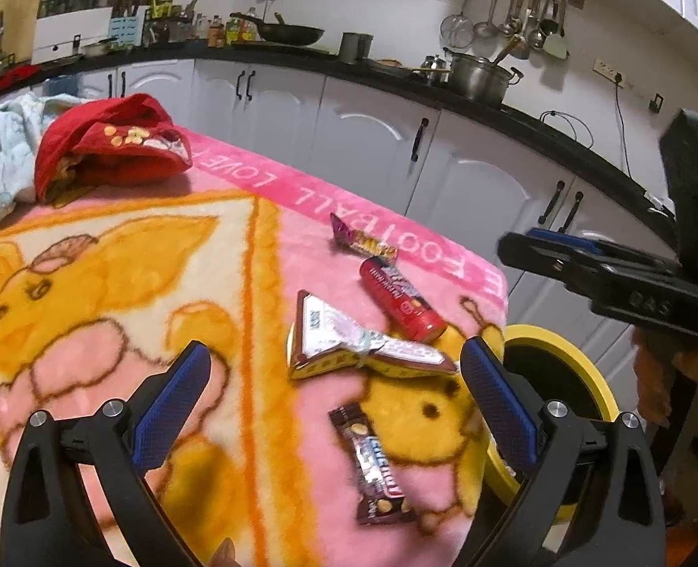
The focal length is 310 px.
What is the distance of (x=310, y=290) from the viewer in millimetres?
261

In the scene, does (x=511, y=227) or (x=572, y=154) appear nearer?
(x=572, y=154)

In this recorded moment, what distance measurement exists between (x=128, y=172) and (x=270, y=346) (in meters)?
0.297

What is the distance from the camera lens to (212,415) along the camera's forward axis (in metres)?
0.157

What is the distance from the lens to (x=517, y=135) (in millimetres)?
601

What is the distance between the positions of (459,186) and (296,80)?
0.651 meters

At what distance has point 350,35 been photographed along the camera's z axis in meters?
0.953

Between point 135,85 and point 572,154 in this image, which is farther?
point 135,85

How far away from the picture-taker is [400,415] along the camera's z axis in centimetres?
19.1

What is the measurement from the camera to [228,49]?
0.947 m

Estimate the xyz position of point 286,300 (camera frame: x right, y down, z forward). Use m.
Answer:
(-0.050, 0.014, 0.245)

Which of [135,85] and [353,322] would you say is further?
[135,85]

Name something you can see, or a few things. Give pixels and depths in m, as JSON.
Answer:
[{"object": "yellow-rimmed bin", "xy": [561, 368], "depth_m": 0.365}, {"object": "white crumpled wrapper", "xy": [357, 343], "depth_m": 0.195}, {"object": "pink cartoon blanket", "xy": [83, 293], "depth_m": 0.181}, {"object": "dark candy-bar wrapper", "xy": [374, 463], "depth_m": 0.148}]

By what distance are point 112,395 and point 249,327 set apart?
0.112 m

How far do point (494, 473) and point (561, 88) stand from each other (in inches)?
51.90

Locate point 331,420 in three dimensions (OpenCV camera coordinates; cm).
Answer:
(-1.0, 8.5, 17.7)

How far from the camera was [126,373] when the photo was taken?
0.508ft

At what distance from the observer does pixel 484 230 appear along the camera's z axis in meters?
0.778
